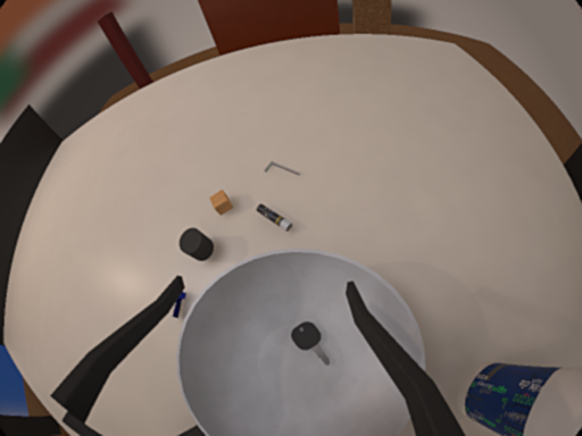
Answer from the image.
excess range of the hex key at column 281, row 167 relative to the bowl at column 277, row 377 (centimetres) ... 10.6
distance camera to the bolt at column 179, row 304 (centimetres) ... 21.0
the battery at column 274, row 217 minus the point at column 417, row 315 depth (centimetres) ... 6.1
the point at column 169, row 268 vs the point at column 418, row 107 closest ... point at column 169, row 268
the cube at column 221, row 202 to the point at column 465, row 298 depth separation (centimetres) ... 7.7
